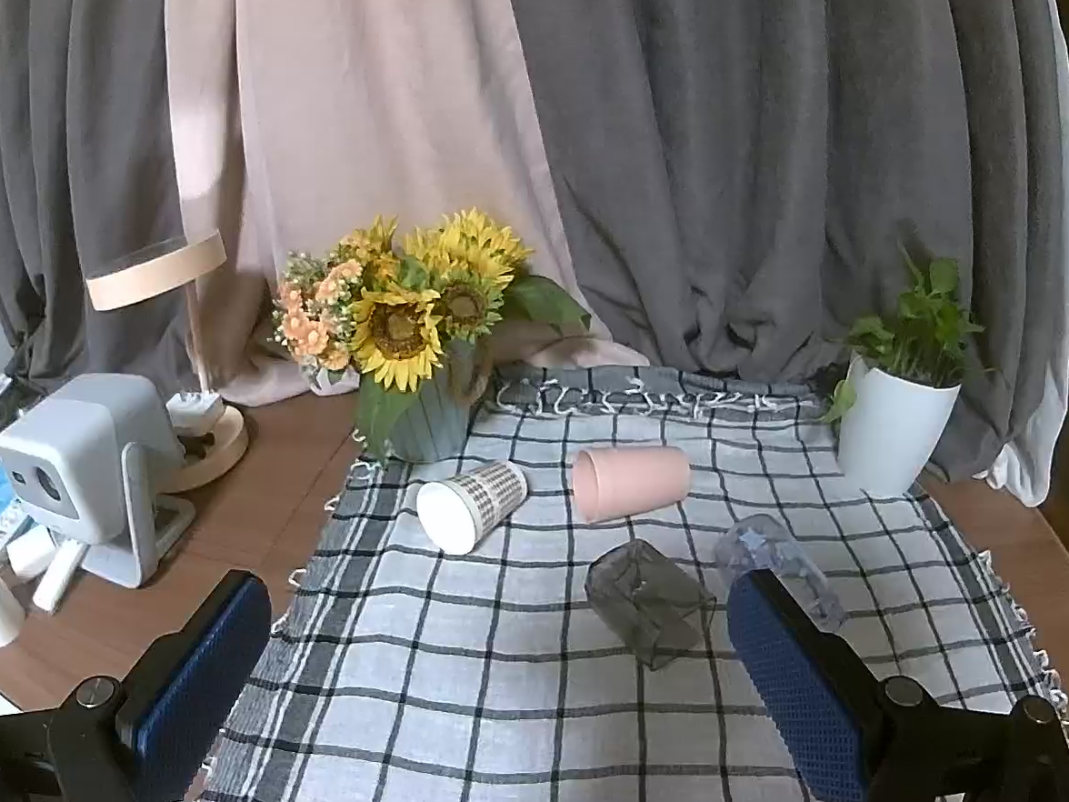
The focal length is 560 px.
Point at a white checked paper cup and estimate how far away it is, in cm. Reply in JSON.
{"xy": [466, 506], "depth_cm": 49.1}
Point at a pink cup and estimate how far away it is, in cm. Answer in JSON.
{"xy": [613, 481], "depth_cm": 51.2}
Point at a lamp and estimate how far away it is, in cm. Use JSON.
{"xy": [164, 267], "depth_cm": 49.5}
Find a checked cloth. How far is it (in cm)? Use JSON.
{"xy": [441, 736], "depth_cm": 35.4}
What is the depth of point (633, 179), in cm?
57.7
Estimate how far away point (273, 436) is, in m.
0.723
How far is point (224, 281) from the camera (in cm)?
75.3
